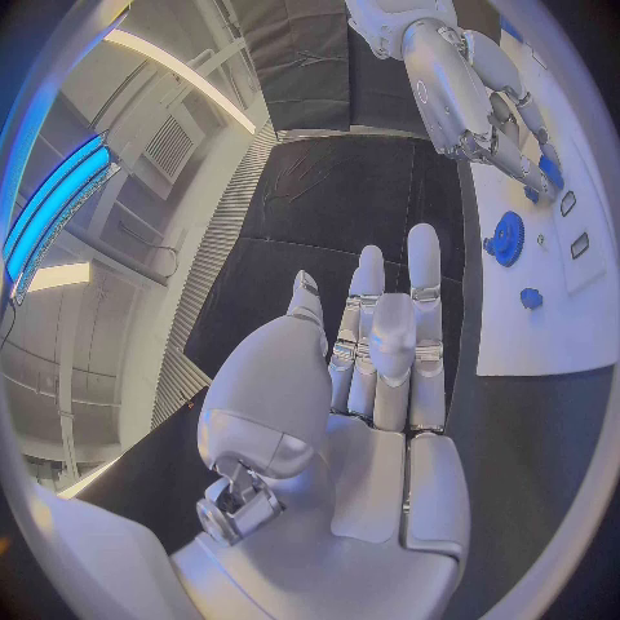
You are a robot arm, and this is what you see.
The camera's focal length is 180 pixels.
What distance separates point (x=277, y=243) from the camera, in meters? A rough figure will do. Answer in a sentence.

In camera coordinates, point (x=277, y=243) has a depth of 1.03m.

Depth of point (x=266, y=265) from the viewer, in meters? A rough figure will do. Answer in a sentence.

The camera sees point (x=266, y=265) at a depth of 1.01m.

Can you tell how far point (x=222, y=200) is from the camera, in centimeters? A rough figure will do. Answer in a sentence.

Point (x=222, y=200) is at a depth of 138cm.

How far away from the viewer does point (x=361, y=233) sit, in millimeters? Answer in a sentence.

The camera sees point (x=361, y=233) at a depth of 835mm.

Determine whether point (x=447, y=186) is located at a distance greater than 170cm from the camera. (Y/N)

N

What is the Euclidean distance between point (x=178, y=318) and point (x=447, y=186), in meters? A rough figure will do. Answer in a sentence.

A string stretched from point (x=178, y=318) to point (x=447, y=186) would measure 1.98m.

